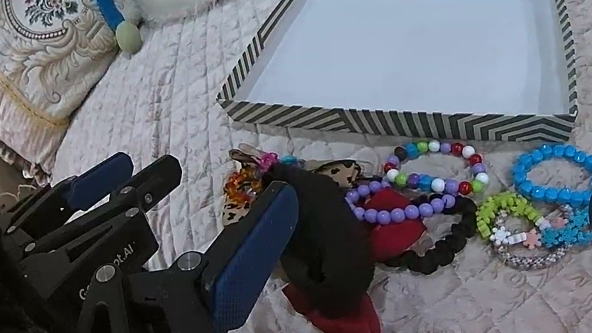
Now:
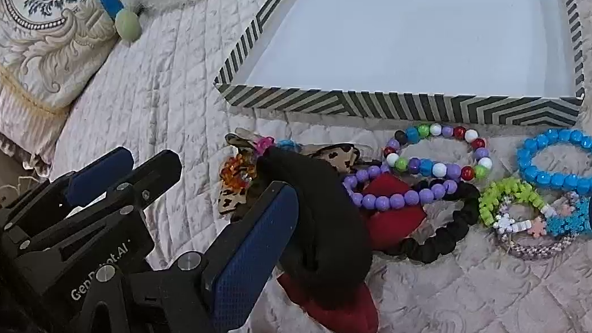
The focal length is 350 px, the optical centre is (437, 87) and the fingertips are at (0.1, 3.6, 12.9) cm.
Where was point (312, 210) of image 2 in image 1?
[317, 223]
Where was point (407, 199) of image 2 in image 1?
[407, 213]
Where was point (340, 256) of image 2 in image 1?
[343, 265]
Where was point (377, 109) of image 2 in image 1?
[377, 126]
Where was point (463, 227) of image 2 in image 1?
[462, 239]
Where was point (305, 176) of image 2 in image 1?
[308, 189]
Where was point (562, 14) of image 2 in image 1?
[557, 32]
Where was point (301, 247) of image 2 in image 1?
[306, 261]
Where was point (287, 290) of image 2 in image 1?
[292, 300]
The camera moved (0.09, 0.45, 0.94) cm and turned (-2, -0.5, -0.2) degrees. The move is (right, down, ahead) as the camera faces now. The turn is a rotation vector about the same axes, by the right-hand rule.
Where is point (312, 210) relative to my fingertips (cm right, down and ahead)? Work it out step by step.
Same point in image 1: (317, 223)
Lens distortion: too large to triangulate
Depth by eye ≈ 17.2 cm
Right of the camera ≈ -6.7 cm
Down from the camera ≈ 6.6 cm
Offset = (right, down, depth) − fingertips = (-6.7, 6.6, 17.2) − (0.1, 3.6, 12.9) = (-6.8, 3.0, 4.3) cm
Between the fingers? no
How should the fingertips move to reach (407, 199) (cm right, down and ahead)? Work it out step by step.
Same point in image 1: (407, 213)
Lens distortion: small
Corrected for the turn = (407, 213) rotated by (2, 0.5, 0.2) degrees = (410, 199)
Disparity in x = 410 − 407 = 3 px, too small to triangulate
Depth by eye ≈ 20.5 cm
Right of the camera ≈ -1.8 cm
Down from the camera ≈ 6.8 cm
Offset = (right, down, depth) − fingertips = (-1.8, 6.8, 20.5) − (0.1, 3.6, 12.9) = (-1.9, 3.2, 7.6) cm
Between the fingers? no
